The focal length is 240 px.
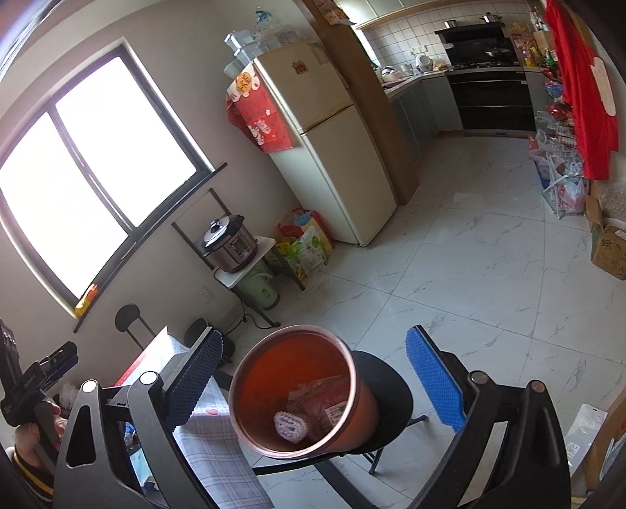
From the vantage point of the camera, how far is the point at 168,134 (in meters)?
1.344

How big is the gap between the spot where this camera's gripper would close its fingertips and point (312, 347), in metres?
0.368

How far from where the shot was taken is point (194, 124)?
51.10 inches

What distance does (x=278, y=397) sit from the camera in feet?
1.638

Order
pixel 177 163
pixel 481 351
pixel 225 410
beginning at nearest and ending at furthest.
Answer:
1. pixel 225 410
2. pixel 481 351
3. pixel 177 163

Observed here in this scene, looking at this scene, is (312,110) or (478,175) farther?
(478,175)

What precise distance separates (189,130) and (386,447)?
2045mm

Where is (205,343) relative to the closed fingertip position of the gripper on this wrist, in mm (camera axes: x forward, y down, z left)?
(-34, 0, 48)

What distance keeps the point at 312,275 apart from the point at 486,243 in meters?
1.196

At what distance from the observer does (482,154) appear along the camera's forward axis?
1.723m

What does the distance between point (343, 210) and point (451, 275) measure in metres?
0.753

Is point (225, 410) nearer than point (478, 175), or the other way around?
point (225, 410)

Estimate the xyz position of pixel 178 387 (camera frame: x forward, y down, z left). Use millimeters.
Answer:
(70, 47, 49)

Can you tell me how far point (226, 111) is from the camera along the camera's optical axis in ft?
4.549

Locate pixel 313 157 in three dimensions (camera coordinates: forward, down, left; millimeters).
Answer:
(1273, -577, -10)

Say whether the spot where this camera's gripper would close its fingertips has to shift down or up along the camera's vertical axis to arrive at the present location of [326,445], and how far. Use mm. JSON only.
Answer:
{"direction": "down", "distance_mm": 230}

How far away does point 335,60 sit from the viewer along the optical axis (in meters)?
1.130

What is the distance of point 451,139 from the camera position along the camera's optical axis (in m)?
2.188

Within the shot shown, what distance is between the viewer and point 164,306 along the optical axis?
1423mm

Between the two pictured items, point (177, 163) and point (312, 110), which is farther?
point (177, 163)

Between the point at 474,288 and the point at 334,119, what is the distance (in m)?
1.206

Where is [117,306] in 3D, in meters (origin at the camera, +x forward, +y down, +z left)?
(1.182, 0.302, 1.283)

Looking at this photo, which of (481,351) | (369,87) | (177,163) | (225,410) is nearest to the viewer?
(225,410)

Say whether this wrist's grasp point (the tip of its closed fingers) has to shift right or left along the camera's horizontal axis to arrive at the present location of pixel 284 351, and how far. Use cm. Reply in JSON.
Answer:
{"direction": "left", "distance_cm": 5.9}

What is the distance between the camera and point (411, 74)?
213.5 cm

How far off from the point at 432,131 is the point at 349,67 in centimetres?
166.3

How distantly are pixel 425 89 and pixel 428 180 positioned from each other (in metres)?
1.281
